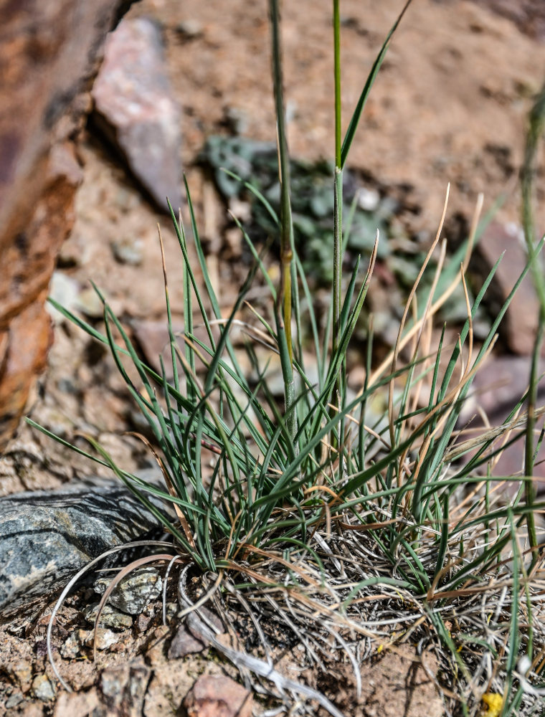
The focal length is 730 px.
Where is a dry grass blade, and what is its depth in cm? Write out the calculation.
Position in the image: (74, 581)
Edge pixels: (47, 657), (143, 540)
Size in the image = √((143 − 47)² + (657 − 540)²) = 151 px
Physical size ≈ 4.5 cm
Depth = focal length × physical size ÷ size in the image = 730 × 4.5 ÷ 151 = 21.8 cm
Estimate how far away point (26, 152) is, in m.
0.183
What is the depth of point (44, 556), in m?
0.225
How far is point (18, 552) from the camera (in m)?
0.222
